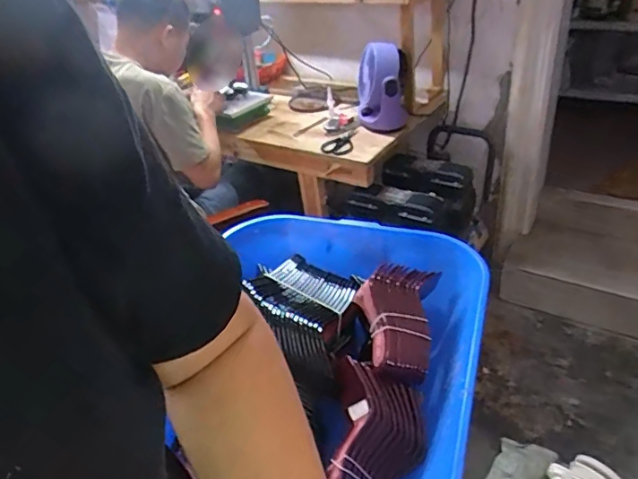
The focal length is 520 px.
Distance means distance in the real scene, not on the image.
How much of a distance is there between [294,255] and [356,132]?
0.748 metres

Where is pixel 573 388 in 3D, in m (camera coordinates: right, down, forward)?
(0.827, 0.484, 1.673)

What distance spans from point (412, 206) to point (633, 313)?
865 mm

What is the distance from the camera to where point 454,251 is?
0.947 m

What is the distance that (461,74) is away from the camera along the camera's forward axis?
6.143 feet

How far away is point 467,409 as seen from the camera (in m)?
0.691

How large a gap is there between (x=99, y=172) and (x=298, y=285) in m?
0.731

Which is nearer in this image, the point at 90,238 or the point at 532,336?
the point at 90,238

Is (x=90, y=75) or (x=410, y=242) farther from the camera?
(x=410, y=242)

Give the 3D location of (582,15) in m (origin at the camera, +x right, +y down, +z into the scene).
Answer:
(1.241, -1.051, 2.426)

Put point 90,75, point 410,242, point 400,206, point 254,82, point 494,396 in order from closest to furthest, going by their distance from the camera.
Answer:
point 90,75, point 410,242, point 400,206, point 494,396, point 254,82

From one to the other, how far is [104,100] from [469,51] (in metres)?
1.766

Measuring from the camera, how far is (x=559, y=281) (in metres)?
1.787

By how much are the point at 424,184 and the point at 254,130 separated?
1.873 ft

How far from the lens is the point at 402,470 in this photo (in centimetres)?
72.4

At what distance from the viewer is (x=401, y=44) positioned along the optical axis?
5.293 ft

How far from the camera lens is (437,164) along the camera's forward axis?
1622 mm

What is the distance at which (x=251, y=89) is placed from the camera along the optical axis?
6.098 ft

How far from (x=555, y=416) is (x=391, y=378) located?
100.1cm

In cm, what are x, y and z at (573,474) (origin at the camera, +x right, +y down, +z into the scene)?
(57.6, 53.1, 117.0)

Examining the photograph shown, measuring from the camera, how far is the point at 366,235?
1.026 meters

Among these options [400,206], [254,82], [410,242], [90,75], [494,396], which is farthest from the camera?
[254,82]

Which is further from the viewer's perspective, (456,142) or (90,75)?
(456,142)
